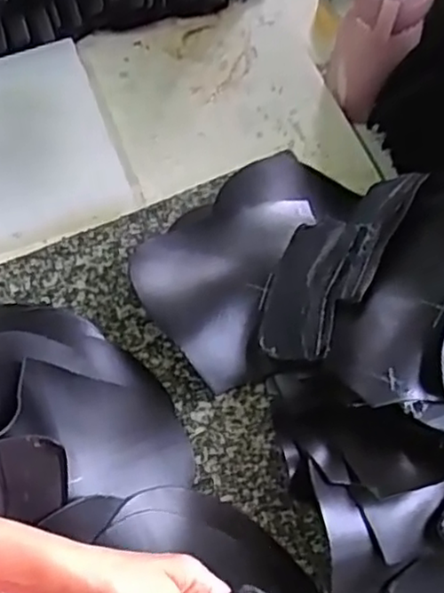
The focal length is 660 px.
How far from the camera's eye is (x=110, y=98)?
729 mm

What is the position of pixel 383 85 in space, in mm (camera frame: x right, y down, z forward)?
(151, -193, 711)

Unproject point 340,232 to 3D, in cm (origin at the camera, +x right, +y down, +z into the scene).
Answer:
(9.6, -4.8, 58.5)

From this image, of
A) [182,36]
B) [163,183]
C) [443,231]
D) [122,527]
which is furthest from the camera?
[182,36]

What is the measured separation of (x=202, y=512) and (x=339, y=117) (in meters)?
0.436

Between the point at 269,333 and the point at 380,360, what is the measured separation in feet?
0.312

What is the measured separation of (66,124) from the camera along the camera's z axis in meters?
0.652

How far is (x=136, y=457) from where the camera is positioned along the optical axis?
1.716ft

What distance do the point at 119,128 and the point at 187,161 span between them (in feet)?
0.274

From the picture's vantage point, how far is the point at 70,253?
0.625 m

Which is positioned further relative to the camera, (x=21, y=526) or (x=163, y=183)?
(x=163, y=183)

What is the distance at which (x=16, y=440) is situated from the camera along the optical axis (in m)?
0.419

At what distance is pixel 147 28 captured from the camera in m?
0.775

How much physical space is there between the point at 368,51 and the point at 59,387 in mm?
431

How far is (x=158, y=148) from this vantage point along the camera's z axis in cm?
70.7

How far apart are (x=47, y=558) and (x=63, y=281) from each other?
30.4 cm

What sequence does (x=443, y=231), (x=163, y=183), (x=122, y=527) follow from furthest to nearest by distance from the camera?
(x=163, y=183)
(x=443, y=231)
(x=122, y=527)

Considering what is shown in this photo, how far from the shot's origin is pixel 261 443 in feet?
1.825

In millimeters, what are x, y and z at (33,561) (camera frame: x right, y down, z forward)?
(-111, 155, 360)

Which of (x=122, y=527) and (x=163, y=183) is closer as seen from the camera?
(x=122, y=527)

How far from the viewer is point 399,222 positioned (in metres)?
0.578

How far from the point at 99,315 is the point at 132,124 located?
0.728 feet

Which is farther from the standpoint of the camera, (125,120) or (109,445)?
(125,120)
